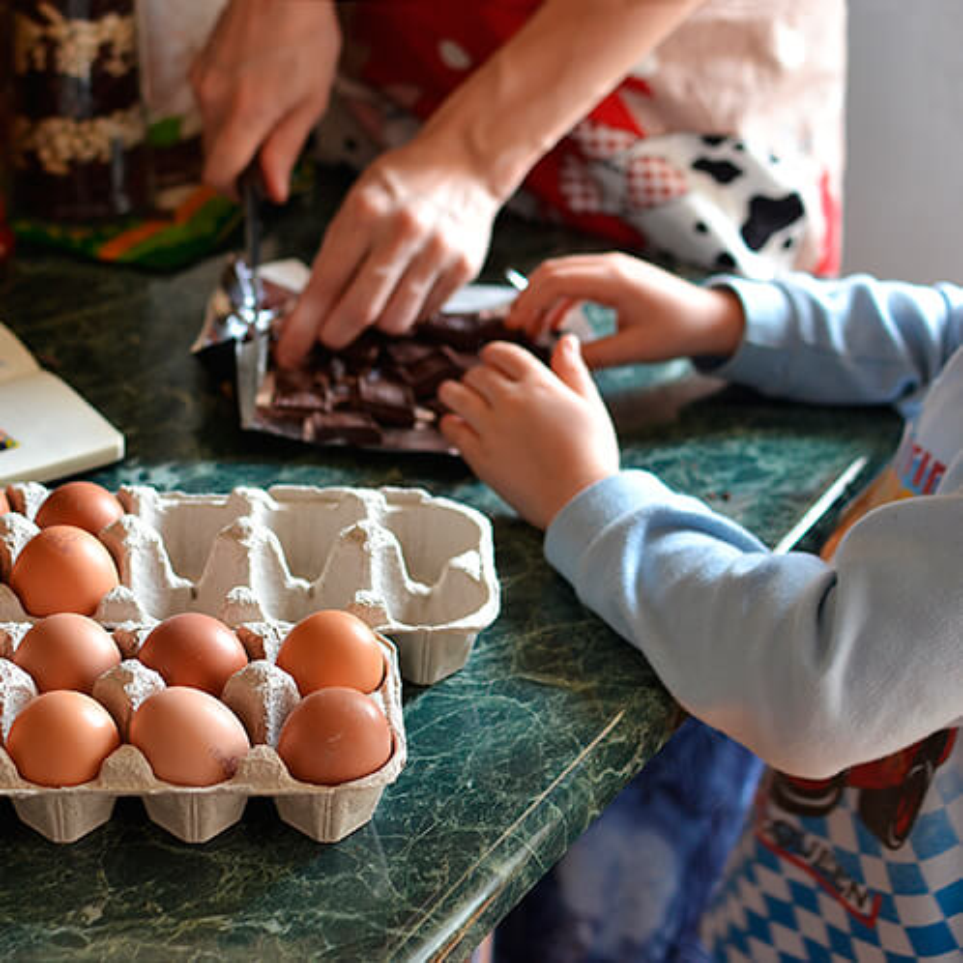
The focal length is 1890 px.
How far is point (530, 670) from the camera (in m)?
0.871
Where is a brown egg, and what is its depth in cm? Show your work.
Location: (188, 737)
Endpoints: (134, 714), (240, 758)
Size in the image = √((240 − 134)² + (758 − 714)²) = 115 px
Real size ≈ 4.6 cm
Distance = focal length × real size ÷ size in the image = 1890 × 4.6 ÷ 115 = 75.6 cm
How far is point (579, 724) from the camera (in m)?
0.845
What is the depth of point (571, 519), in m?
0.919
